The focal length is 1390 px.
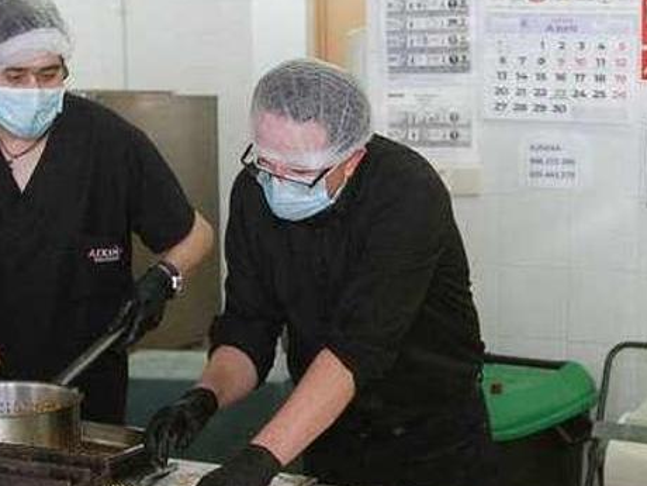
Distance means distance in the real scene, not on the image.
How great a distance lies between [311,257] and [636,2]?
1764mm

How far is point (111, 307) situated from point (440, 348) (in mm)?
882

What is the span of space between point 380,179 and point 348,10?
3216mm

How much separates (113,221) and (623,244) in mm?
1644

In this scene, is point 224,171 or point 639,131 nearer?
point 639,131

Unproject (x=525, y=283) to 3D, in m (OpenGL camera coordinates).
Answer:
(0.63, -0.13, -4.32)

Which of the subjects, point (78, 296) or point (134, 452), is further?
point (78, 296)

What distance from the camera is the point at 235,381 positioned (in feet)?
9.32

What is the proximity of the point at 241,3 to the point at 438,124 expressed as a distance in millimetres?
3105

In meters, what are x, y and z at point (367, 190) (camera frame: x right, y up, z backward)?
(0.09, 0.10, -2.70)

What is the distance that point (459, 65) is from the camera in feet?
14.2

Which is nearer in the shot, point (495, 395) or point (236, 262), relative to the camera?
point (236, 262)

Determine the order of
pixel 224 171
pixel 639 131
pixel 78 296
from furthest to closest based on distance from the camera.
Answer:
pixel 224 171
pixel 639 131
pixel 78 296

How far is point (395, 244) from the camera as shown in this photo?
2.60 meters

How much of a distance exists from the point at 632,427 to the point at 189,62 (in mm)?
4158

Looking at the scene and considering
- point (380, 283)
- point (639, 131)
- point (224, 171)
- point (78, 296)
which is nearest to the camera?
point (380, 283)

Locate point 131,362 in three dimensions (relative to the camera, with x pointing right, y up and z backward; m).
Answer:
(-0.60, -0.38, -4.41)

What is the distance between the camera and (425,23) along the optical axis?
14.3ft

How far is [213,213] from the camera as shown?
19.4ft

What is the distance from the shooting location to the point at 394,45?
174 inches

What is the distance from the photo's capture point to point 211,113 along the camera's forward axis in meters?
6.06

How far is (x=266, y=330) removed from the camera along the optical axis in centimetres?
292

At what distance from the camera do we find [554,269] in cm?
427
